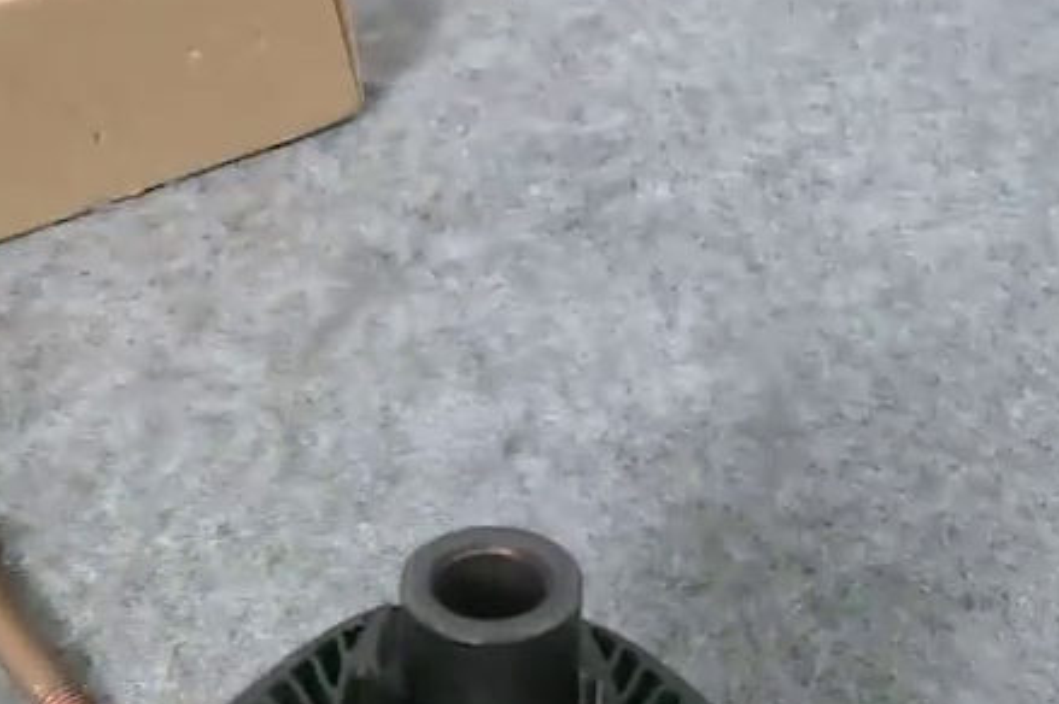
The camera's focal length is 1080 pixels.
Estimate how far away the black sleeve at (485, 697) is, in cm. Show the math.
Real size ≈ 2.1 cm
Opposite edges: (383, 693), (578, 701)
Apparent size = sqrt((578 - 383)^2 + (701 - 693)^2) = 195 px
Depth = focal length * real size / apparent size = 1080 * 2.1 / 195 = 11.6 cm
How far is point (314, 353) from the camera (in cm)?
27.5
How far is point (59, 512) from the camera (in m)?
0.257
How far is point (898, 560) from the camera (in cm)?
24.7
